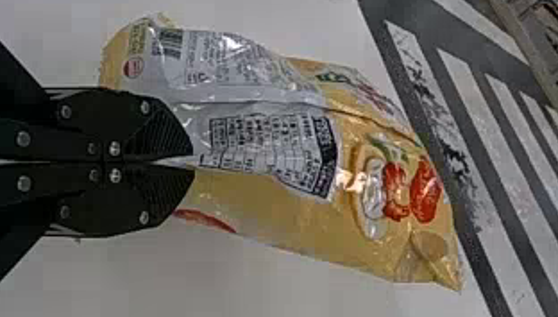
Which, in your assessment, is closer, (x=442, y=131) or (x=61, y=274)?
(x=61, y=274)

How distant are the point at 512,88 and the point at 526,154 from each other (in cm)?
120.3

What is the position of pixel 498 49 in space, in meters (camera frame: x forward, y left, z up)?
(4.741, -2.813, 1.405)

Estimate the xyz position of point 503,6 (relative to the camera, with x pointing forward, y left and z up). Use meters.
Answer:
(6.048, -3.686, 2.505)

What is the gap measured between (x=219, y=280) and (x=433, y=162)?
2152 mm

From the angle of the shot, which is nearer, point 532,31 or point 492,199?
point 492,199

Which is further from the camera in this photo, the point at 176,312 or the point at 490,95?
the point at 490,95

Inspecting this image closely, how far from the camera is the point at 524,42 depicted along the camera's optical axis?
572.0 centimetres

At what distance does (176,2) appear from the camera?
40.8 centimetres

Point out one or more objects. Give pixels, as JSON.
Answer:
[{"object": "yellow snack bag", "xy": [287, 222]}]

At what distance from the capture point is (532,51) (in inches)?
220.99

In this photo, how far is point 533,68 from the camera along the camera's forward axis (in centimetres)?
548.9

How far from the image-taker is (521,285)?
2.157 metres

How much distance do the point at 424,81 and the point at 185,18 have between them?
260.9 centimetres

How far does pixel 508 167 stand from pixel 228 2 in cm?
313.7

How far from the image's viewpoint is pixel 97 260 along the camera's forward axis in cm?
24.4

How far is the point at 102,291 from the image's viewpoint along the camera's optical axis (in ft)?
0.775

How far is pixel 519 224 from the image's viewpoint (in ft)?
8.338
